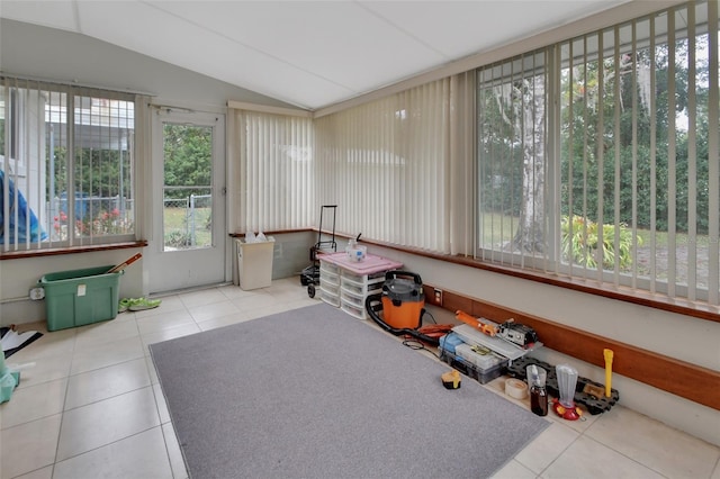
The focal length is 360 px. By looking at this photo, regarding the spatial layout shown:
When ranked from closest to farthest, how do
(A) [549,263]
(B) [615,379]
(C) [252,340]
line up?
(B) [615,379]
(A) [549,263]
(C) [252,340]

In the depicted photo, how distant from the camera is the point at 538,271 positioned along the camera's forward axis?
2.62 metres

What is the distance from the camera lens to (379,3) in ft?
8.05

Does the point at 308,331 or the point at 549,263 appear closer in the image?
the point at 549,263

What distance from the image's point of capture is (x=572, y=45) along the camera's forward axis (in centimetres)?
235

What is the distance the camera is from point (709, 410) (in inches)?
72.6

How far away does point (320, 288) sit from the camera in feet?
14.7

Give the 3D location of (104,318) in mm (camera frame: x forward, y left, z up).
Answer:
(3486, 2487, -771)

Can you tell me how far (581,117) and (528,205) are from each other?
0.65m

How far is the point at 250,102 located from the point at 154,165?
4.63 feet

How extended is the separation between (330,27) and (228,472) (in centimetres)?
305

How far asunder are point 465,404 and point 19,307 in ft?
13.2

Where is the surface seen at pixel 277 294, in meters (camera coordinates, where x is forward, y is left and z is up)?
(4.45, 1.03, -0.68)

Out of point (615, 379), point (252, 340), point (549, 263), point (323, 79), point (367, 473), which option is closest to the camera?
point (367, 473)

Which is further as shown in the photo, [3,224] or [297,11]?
[3,224]

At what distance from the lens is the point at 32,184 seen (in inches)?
132

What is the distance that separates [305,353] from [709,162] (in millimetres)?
2762

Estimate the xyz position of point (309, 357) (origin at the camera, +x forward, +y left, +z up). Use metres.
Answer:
(2.79, 0.39, -0.91)

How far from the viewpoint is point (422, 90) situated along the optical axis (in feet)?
11.4

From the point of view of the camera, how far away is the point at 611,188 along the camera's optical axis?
7.28 ft

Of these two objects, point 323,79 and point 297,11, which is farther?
point 323,79

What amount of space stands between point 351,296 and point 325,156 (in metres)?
2.25

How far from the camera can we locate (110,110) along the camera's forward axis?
3.75 m
